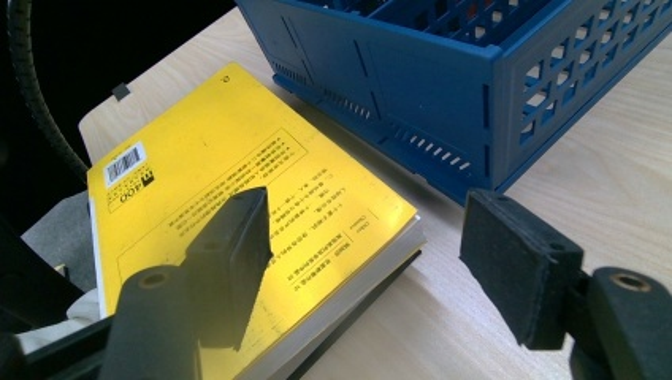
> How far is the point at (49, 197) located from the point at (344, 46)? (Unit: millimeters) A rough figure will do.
1673mm
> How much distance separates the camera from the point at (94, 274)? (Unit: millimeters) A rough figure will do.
1393mm
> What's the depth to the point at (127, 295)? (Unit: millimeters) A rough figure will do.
62mm
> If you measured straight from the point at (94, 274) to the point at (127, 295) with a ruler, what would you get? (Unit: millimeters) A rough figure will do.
1665mm
